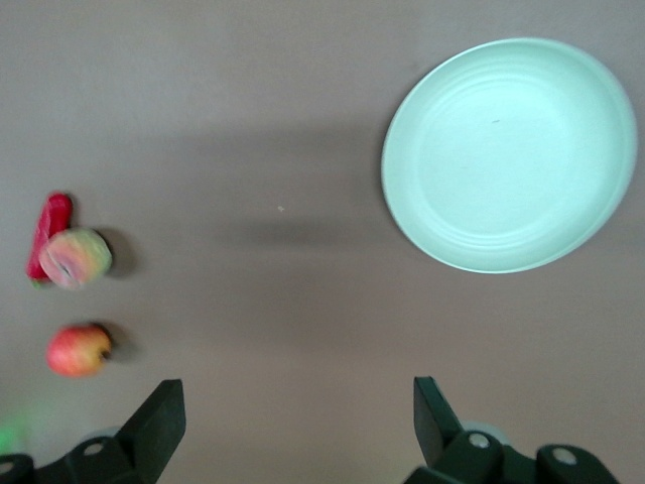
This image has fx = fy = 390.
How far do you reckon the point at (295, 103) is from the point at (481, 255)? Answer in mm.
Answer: 259 millimetres
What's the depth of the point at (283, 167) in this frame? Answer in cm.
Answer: 44.9 centimetres
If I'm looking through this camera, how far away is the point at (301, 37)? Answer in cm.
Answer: 39.9 centimetres
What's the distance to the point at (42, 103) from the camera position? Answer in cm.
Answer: 49.3 centimetres
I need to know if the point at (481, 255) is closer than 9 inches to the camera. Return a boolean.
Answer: false
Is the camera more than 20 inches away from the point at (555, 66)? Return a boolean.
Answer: false
